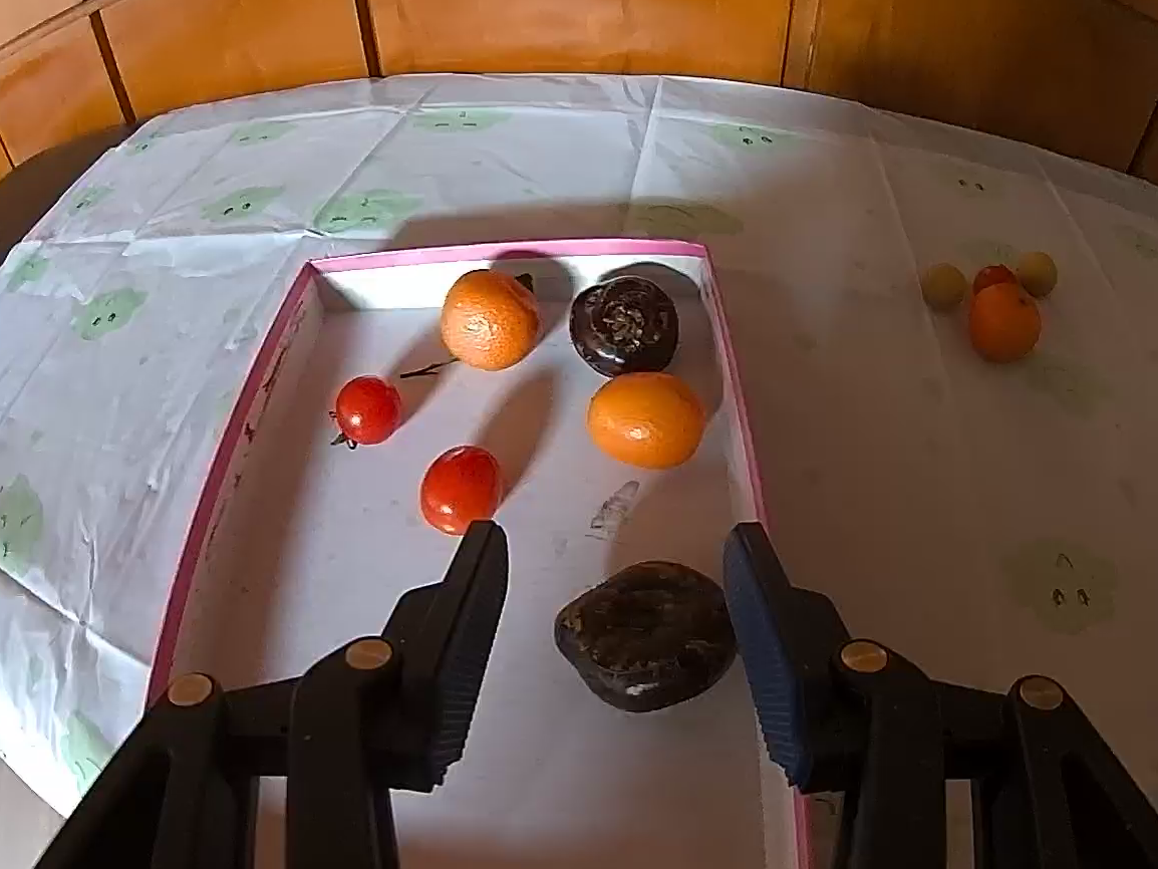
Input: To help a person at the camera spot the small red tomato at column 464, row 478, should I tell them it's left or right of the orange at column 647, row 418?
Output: left
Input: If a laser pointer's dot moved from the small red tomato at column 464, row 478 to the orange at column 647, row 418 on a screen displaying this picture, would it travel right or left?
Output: right
